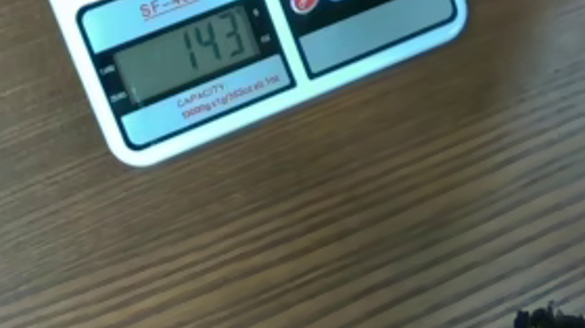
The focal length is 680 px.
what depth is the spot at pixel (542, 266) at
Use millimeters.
303

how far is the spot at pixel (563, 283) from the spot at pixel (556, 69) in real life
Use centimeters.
9.1

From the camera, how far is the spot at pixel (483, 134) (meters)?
0.296

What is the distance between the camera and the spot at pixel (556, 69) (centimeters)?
30.4

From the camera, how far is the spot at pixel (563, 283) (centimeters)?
30.6

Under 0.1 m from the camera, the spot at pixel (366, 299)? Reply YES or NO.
NO

